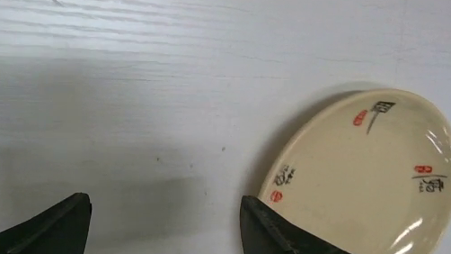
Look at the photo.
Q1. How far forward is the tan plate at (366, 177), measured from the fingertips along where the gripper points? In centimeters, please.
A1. approx. 5.6 cm

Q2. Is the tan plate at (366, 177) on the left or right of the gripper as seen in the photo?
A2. right

